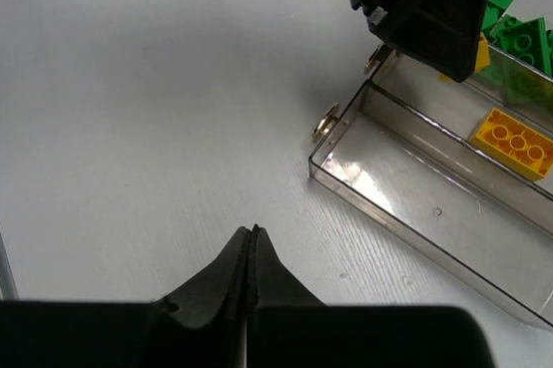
<question>sideways offset the yellow brick near <502, 137> vs gripper
In m, please.</question>
<answer>0.206 m right</answer>
<question>Project the fingertip-to-yellow brick near <502, 137> vector onto the approach axis: how long is it in m?</question>
<answer>Approximately 0.168 m</answer>
